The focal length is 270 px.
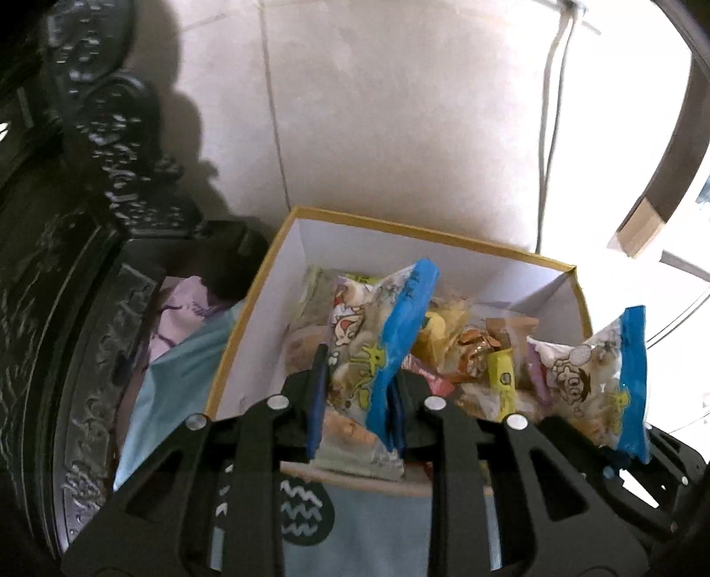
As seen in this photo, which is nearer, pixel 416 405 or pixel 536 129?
pixel 416 405

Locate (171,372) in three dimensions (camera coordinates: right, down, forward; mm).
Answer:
(-217, 105, 256)

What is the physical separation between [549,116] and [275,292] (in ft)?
1.053

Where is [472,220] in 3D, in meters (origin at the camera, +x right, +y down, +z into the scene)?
(0.141, -0.076, 0.299)

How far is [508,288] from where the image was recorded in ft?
0.951

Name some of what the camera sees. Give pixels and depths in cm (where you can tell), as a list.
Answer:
- light blue cloth (177,377): 26.3 cm
- cable (543,132)
- cartoon snack packet (377,337): 10.1 cm
- yellow-rimmed box (266,355): 25.0 cm

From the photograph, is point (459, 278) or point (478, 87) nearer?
point (478, 87)

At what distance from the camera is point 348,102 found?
20.4 centimetres

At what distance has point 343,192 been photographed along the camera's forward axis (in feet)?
0.951

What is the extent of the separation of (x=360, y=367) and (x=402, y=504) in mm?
223

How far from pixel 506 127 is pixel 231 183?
306 mm

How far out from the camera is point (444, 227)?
313mm

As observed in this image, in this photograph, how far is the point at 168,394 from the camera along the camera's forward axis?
0.250m

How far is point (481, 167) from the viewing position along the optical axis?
0.785ft

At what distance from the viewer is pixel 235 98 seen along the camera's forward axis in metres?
0.199

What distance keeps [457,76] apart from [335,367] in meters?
0.238

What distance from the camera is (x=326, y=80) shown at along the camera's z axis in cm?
18.7
